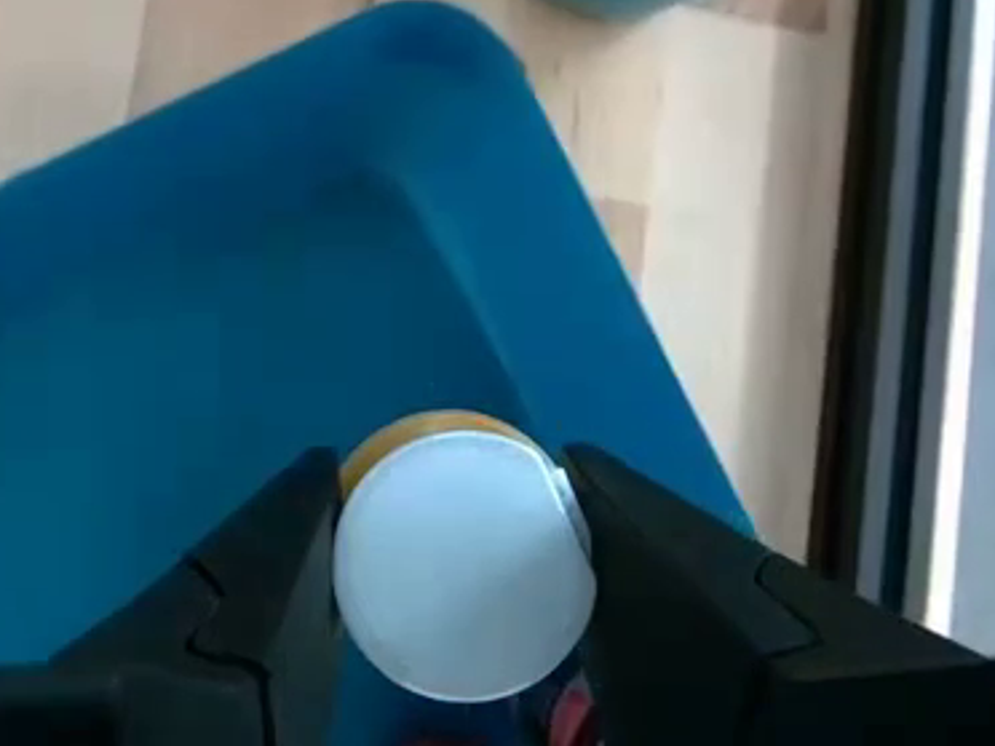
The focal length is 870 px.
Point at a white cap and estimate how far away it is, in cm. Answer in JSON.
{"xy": [458, 565], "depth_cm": 8.7}
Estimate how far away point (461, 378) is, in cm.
21.4
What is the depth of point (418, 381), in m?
0.213
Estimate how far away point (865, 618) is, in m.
0.065
